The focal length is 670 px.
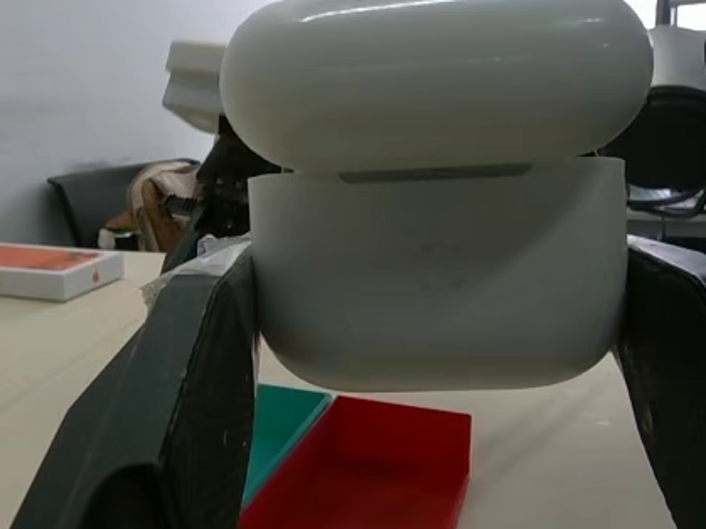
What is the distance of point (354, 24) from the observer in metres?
0.07

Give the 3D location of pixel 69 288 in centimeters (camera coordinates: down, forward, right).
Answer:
(2.5, 68.9, -29.2)

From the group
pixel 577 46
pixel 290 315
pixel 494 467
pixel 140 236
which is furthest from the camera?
pixel 140 236

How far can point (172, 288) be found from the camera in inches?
3.30

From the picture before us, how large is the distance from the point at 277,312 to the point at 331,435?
279mm

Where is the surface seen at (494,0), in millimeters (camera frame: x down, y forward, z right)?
(-30, 73, 16)

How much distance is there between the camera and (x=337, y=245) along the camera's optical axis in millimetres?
89

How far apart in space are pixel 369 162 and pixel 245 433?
0.04 m

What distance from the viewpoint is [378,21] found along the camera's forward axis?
7.4 cm

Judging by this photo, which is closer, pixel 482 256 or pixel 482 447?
pixel 482 256

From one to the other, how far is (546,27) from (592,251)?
1.18 inches

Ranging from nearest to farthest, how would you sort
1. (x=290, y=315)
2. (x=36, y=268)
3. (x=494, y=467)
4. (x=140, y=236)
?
(x=290, y=315) < (x=494, y=467) < (x=36, y=268) < (x=140, y=236)

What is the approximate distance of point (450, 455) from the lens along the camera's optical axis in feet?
1.16

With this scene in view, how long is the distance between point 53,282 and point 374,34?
68.6 centimetres

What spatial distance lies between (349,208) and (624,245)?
0.04 metres

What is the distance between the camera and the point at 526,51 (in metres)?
0.07

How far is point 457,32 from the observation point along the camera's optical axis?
2.86 inches

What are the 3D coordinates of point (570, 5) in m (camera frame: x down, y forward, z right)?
(-0.029, 0.072, 0.024)

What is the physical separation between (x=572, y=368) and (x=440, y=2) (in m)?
0.05

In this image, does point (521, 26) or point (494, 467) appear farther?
point (494, 467)

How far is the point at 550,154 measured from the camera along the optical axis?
0.08m

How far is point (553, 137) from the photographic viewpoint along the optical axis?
0.08m
